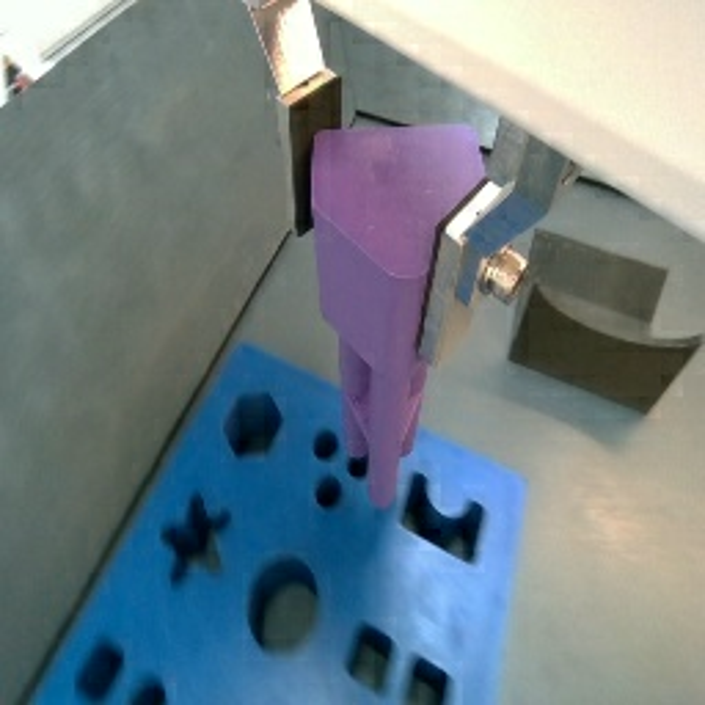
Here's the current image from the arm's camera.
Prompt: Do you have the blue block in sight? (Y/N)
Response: Y

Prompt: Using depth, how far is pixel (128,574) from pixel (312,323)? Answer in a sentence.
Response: The distance of pixel (128,574) from pixel (312,323) is about 8.9 inches.

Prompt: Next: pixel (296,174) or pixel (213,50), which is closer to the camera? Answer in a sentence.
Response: Between pixel (296,174) and pixel (213,50), the one closer to the camera is pixel (296,174).

